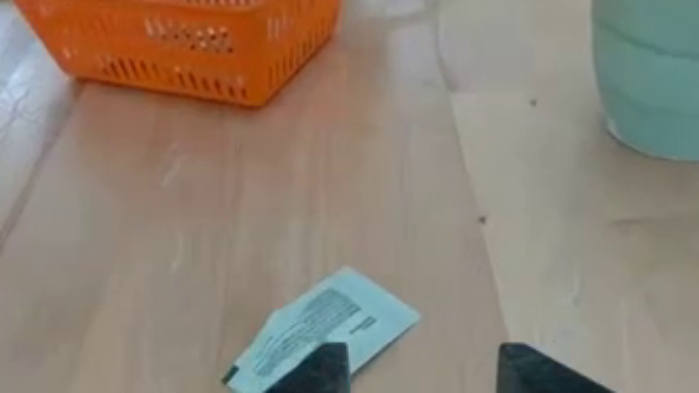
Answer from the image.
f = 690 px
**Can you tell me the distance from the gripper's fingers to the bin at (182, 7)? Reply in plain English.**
The gap from the gripper tips to the bin is around 23.9 cm.

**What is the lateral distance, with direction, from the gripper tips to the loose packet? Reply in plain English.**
Compared with the fingertips, the loose packet sits off to the side by 2.0 cm left.

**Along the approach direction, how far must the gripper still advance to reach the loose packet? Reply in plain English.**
The forward distance from the fingertips along the gripper's pointing direction to the loose packet is 10.3 cm.

